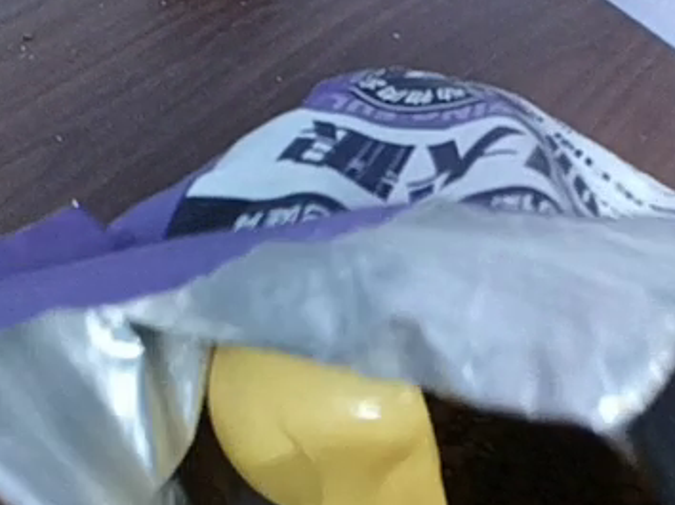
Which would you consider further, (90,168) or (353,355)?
(90,168)

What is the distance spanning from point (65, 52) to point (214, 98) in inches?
4.71

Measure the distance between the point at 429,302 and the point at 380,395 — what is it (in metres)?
0.04

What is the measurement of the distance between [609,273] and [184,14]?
45.5 centimetres

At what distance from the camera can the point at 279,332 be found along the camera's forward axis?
3.03 inches

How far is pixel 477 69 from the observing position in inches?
18.36

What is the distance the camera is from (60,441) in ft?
0.28

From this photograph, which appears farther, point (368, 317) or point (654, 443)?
point (368, 317)

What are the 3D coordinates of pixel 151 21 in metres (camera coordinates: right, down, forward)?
(-0.138, -0.171, 0.443)

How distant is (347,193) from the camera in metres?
0.13

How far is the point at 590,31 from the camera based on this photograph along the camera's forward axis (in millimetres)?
532

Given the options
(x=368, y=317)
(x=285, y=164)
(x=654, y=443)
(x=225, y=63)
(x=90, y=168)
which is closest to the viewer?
(x=654, y=443)

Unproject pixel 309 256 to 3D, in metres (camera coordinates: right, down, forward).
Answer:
(-0.003, 0.000, 0.074)

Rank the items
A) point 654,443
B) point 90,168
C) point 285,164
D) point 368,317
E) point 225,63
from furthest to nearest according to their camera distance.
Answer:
point 225,63
point 90,168
point 285,164
point 368,317
point 654,443

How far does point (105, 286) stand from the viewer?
81 millimetres

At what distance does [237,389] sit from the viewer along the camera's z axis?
0.12 m

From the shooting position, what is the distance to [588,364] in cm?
5.6

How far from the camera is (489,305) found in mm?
64

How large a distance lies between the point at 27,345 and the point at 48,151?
1.030ft

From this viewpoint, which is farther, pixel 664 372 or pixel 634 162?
pixel 634 162

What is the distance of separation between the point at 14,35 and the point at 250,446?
0.42 meters

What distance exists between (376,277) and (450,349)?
0.01 meters

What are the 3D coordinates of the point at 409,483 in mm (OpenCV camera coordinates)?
(11, 36, 96)
